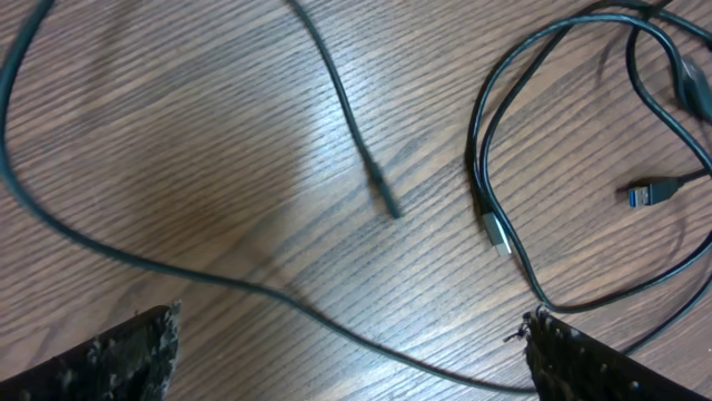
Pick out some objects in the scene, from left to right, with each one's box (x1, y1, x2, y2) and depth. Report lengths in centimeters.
thin black cable: [286, 0, 402, 218], 22.0 cm
thin black cable: [466, 1, 712, 334], 22.9 cm
thin black cable: [621, 274, 712, 354], 27.6 cm
black USB cable: [629, 170, 708, 208], 24.3 cm

